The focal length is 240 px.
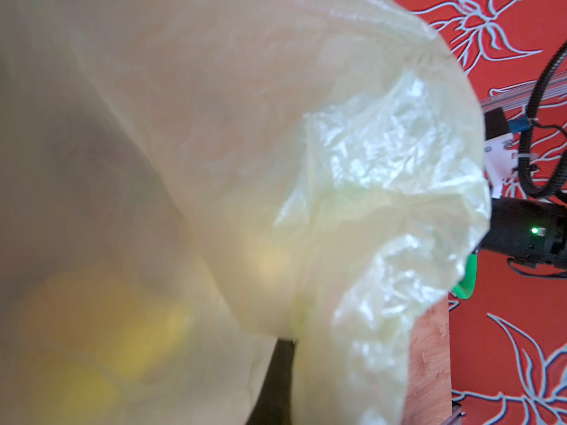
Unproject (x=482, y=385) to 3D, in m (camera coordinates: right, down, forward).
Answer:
(0.455, 0.370, 0.527)

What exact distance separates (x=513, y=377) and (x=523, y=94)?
61.9 centimetres

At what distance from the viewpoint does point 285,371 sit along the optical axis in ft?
0.237

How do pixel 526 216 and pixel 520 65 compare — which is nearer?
pixel 526 216

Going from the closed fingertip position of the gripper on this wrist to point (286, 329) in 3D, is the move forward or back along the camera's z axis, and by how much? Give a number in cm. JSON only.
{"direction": "forward", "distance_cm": 2.2}

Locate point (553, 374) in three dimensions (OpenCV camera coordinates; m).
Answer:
(0.536, 0.302, 0.449)

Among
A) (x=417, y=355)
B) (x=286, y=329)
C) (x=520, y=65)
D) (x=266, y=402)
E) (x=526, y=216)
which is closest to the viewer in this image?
(x=266, y=402)

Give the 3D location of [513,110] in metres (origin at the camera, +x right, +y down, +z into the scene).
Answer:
(0.594, -0.246, 0.572)

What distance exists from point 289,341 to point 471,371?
711mm

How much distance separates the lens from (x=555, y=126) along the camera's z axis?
496mm

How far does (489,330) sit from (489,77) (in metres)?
0.566

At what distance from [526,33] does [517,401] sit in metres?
0.705

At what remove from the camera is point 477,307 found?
22.09 inches

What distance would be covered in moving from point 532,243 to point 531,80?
1.873 ft

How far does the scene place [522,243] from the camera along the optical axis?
217 millimetres

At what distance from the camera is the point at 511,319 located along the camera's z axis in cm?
51.2

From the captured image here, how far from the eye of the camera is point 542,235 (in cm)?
21.0

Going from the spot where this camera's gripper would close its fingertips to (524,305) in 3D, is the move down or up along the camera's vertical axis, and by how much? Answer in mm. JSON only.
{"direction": "down", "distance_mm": 145}

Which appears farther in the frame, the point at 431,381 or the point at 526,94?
the point at 526,94

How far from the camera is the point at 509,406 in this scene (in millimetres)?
487

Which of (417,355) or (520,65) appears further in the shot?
(520,65)

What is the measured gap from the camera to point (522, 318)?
49.7 centimetres

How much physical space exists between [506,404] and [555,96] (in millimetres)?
665

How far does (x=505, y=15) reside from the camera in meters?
0.412

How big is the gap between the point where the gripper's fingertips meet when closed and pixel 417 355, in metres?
0.468

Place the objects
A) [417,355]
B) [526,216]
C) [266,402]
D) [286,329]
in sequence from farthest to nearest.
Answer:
[417,355] → [526,216] → [286,329] → [266,402]

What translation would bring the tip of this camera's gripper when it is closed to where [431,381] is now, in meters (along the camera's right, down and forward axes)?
(0.294, 0.271, 0.375)
